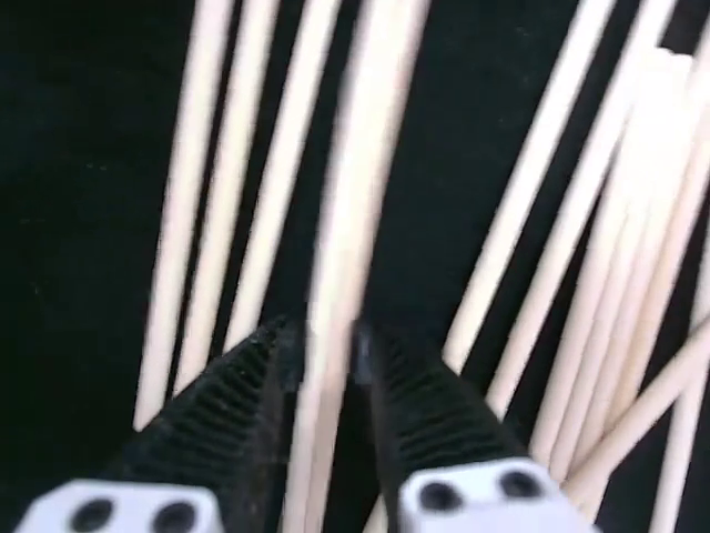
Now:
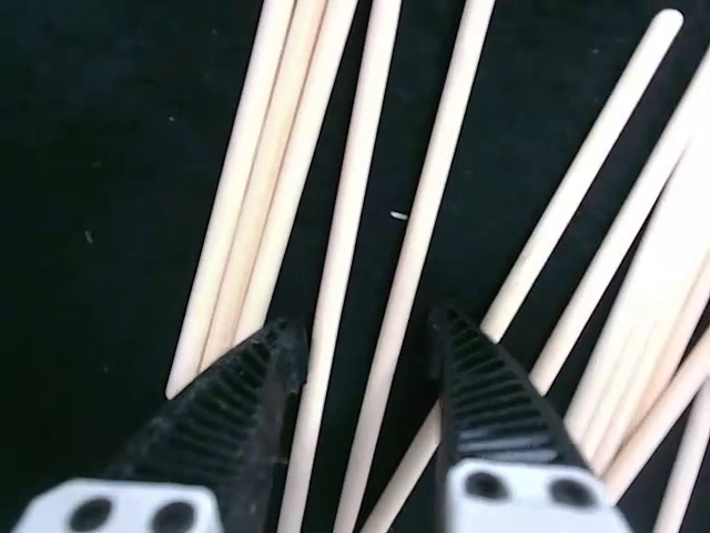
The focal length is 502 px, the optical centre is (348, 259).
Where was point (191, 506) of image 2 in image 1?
on the gripper
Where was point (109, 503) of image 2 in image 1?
on the gripper
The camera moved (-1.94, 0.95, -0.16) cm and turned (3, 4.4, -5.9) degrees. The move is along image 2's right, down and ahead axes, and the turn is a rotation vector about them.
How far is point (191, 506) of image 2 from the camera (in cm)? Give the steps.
In image 1: it moves with the camera, so can't triangulate
Estimated depth: about 7.3 cm
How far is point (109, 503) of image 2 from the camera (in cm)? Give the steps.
In image 1: it moves with the camera, so can't triangulate
Estimated depth: about 7.3 cm
